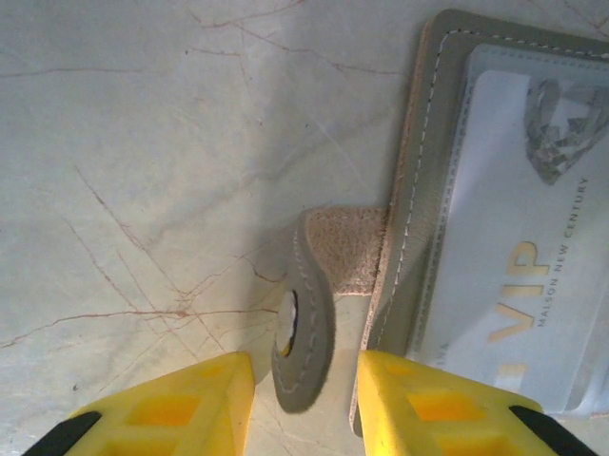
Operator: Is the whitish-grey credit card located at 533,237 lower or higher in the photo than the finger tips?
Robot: Higher
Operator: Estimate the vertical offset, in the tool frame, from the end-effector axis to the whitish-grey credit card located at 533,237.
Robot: Up 31 mm
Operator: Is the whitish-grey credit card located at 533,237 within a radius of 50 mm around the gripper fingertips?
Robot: No
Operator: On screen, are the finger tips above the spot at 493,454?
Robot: Yes
